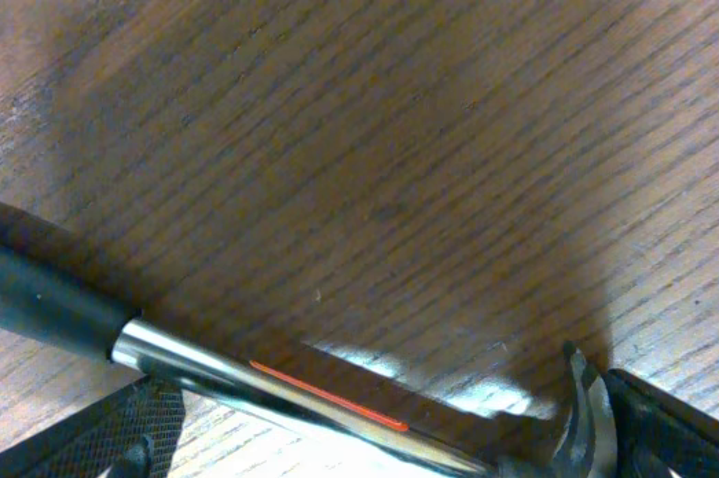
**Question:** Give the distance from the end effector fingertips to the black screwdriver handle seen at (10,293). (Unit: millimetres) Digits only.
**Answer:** 76

